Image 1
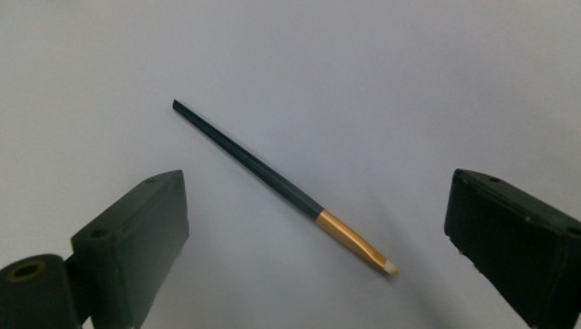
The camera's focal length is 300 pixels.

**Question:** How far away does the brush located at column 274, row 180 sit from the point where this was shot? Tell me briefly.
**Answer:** 150 mm or so.

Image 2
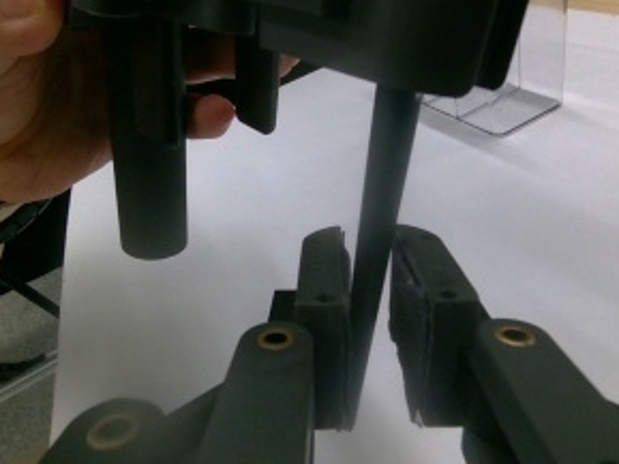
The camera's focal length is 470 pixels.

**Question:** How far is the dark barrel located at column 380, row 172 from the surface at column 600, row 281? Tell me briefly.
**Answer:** 168 mm or so.

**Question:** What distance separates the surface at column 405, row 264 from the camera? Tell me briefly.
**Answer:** That's 90 mm.

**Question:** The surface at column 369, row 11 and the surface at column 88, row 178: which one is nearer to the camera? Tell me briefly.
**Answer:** I'd say the surface at column 369, row 11.

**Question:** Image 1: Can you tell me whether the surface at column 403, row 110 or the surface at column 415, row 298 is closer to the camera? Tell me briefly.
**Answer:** The nearer one is the surface at column 415, row 298.

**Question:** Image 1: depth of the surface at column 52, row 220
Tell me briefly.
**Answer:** Looks like 164 mm.

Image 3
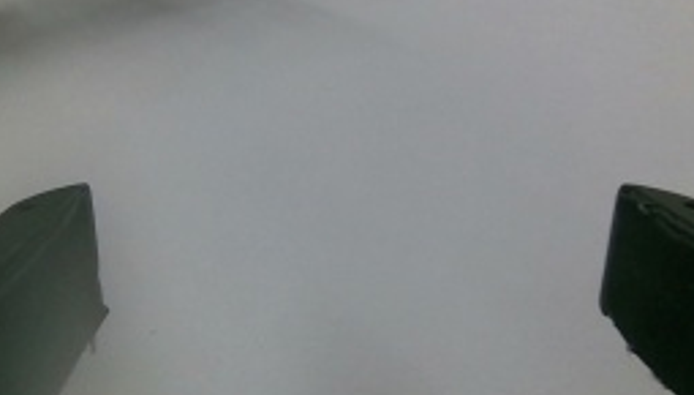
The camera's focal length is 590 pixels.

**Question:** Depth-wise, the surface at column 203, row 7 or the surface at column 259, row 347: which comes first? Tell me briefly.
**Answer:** I'd say the surface at column 259, row 347.

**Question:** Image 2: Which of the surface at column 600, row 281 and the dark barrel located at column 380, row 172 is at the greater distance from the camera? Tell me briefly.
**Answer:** The surface at column 600, row 281 sits farther back.

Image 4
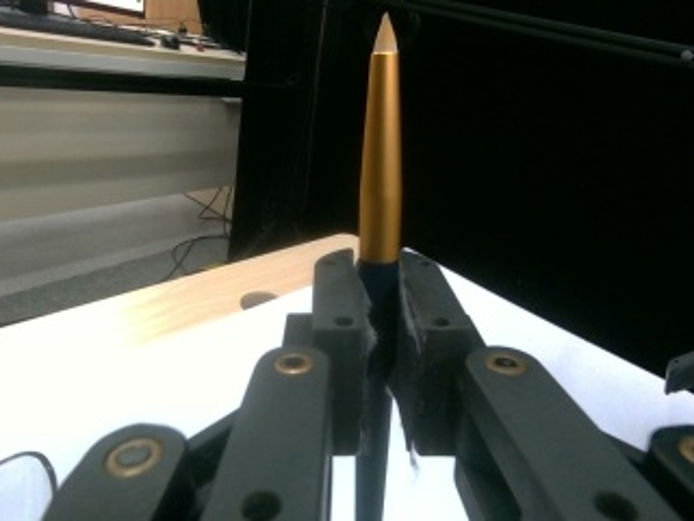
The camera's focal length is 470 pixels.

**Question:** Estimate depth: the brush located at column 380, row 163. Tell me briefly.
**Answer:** I'd say 91 mm.

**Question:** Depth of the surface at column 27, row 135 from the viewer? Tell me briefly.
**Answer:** Roughly 1221 mm from the viewpoint.

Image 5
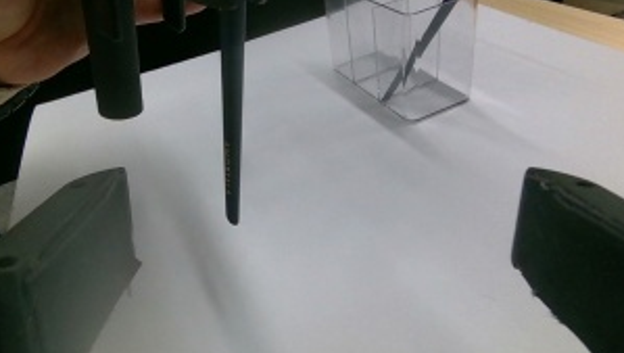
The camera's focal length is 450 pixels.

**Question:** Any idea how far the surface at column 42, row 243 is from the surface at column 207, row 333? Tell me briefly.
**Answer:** Roughly 179 mm.

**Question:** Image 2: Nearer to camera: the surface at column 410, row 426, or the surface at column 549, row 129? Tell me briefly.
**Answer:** The closer one is the surface at column 410, row 426.

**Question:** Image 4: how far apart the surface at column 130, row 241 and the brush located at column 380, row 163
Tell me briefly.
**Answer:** My estimate is 1876 mm.

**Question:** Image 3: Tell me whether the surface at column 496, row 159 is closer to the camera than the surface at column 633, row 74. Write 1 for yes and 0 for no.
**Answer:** 1

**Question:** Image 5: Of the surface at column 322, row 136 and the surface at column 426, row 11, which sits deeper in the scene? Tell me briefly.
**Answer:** The surface at column 322, row 136 is the farther one.

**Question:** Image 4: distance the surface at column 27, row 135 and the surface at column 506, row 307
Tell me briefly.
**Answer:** Best guess: 1300 mm.

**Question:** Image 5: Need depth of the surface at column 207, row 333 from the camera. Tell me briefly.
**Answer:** Maybe 230 mm.

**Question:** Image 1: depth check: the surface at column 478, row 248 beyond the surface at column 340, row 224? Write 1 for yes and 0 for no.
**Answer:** 0

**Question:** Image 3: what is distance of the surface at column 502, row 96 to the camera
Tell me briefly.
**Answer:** Somewhere near 311 mm.

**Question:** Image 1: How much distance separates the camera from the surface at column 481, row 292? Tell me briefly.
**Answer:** Roughly 128 mm from the viewpoint.

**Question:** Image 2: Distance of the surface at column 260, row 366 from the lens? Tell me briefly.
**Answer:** 65 mm, roughly.

